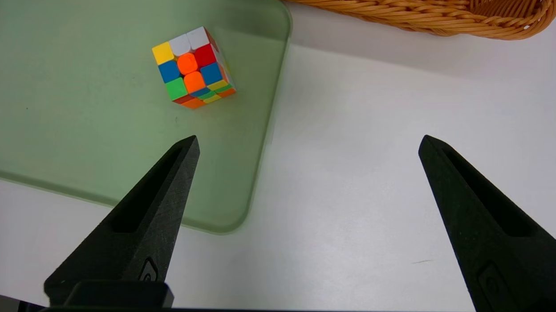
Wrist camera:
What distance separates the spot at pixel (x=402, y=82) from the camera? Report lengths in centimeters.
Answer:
roughly 31.6 cm
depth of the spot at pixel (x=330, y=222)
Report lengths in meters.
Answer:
roughly 0.322 m
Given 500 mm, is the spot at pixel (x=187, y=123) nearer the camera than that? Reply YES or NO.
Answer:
YES
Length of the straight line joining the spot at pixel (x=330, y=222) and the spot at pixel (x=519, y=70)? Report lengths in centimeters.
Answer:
roughly 26.5 cm
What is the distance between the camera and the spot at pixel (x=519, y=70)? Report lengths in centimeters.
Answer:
roughly 30.8 cm
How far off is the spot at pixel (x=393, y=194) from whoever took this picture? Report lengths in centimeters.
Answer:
roughly 31.7 cm
